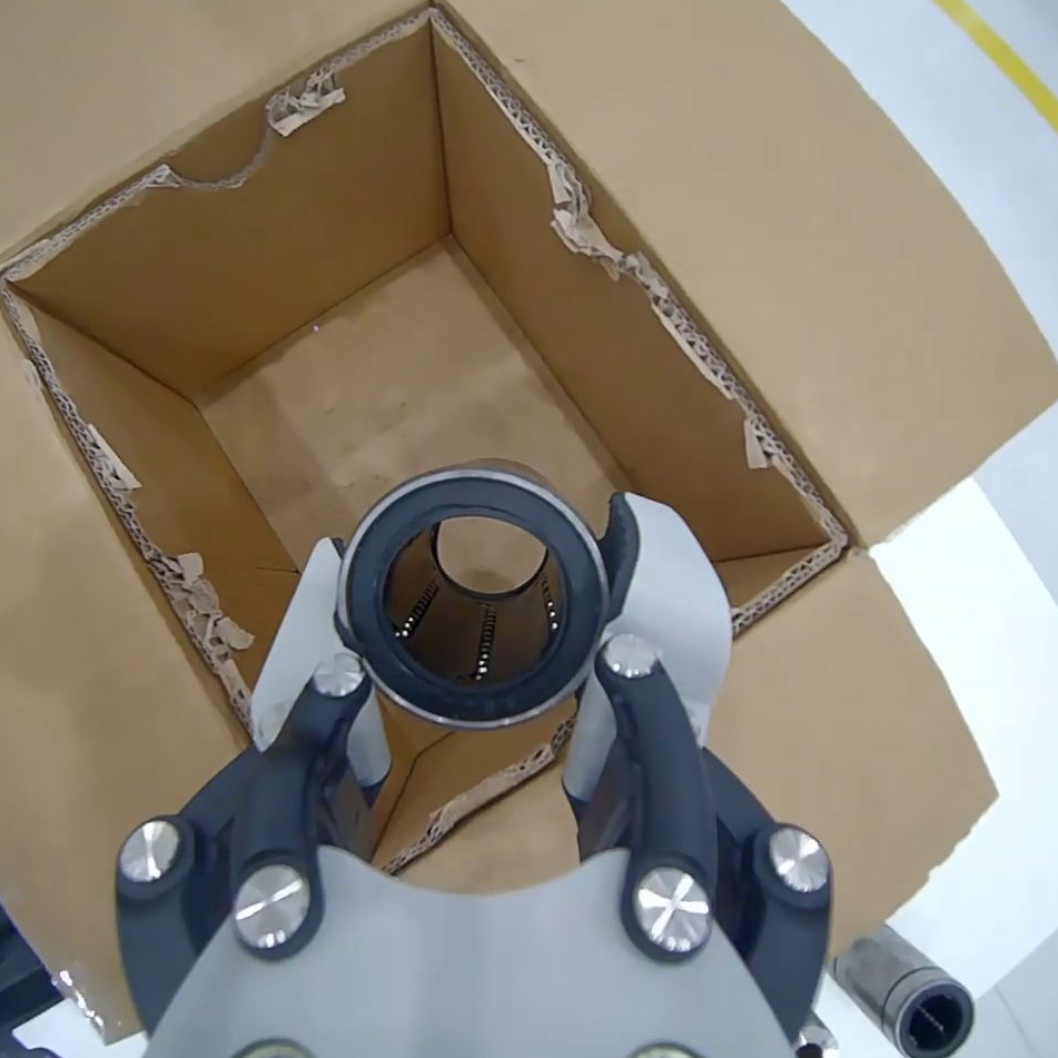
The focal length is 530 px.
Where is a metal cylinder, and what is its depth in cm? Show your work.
Position in the image: (492, 659)
Endpoints: (404, 484), (548, 708)
Span in the image = √((548 − 404)² + (708 − 484)²) = 266 px
Physical span ≈ 4.7 cm
Depth = focal length × physical span ÷ span in the image = 530 × 4.7 ÷ 266 = 9.4 cm
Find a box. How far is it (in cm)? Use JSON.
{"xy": [314, 243], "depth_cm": 30.7}
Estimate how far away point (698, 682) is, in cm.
8.7
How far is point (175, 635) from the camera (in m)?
0.196
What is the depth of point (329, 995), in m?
0.051
